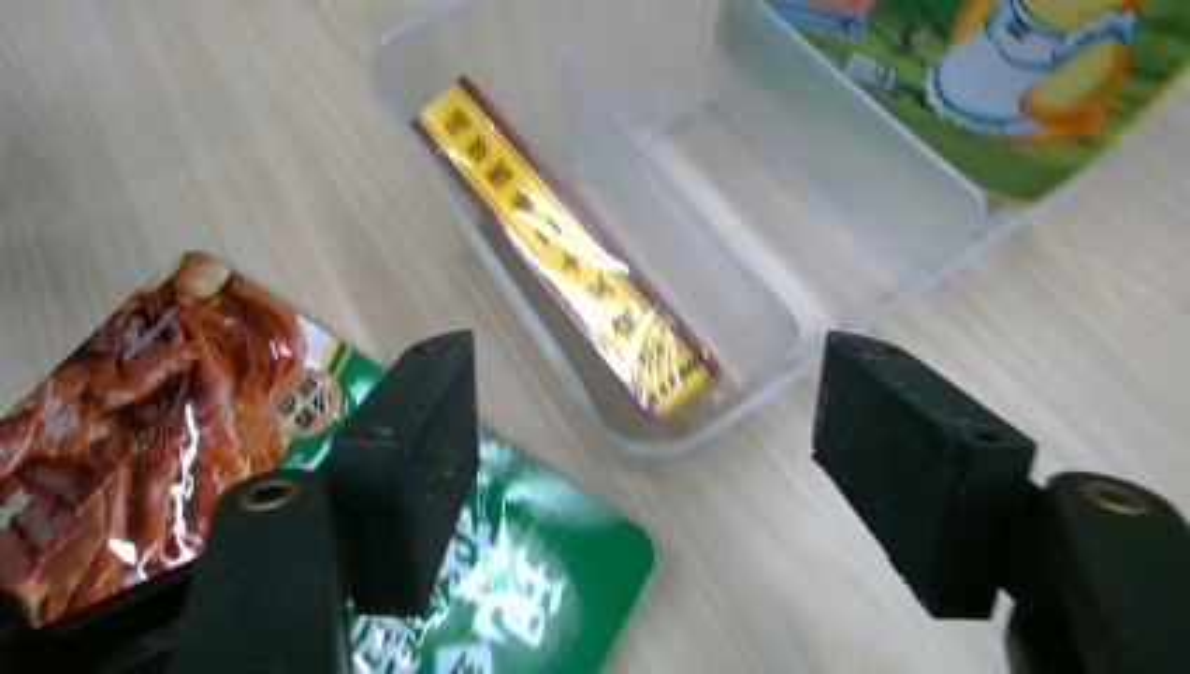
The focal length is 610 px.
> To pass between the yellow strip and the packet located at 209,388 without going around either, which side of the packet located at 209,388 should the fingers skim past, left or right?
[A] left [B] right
[B] right
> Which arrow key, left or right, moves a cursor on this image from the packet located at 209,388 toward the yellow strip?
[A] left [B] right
[B] right
